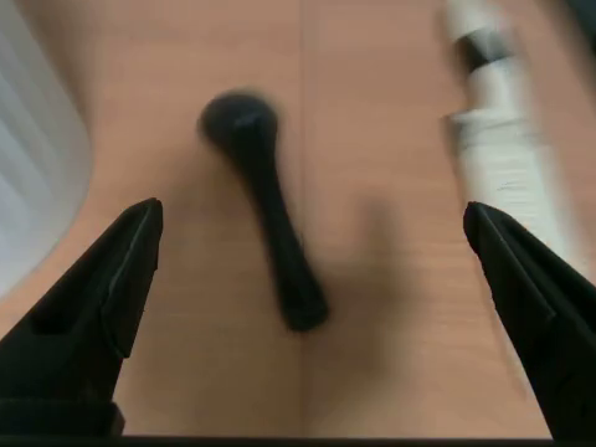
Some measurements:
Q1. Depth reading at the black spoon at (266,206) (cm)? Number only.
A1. 20.2

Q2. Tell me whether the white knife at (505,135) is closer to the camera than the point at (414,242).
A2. Nope.

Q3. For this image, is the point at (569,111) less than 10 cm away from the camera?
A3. Nope.

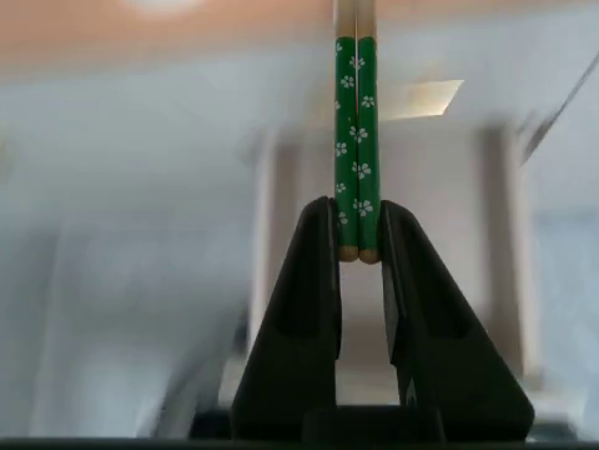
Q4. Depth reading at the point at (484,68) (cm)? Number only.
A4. 37.7

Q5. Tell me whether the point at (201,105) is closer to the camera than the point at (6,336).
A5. Yep.

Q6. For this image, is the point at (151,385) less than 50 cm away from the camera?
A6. Nope.

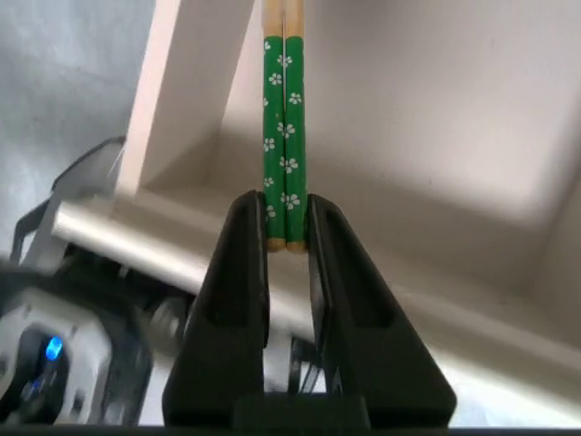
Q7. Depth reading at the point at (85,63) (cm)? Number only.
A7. 79.6

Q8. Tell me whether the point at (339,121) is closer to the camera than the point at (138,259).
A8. Nope.

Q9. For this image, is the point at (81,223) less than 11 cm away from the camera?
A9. Nope.

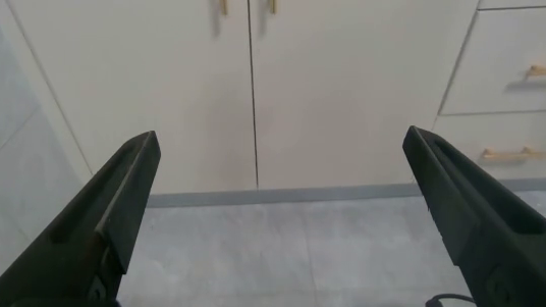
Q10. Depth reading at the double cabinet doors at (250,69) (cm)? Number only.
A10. 62.1

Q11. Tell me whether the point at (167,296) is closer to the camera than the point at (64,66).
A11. Nope.

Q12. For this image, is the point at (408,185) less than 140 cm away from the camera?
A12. Yep.

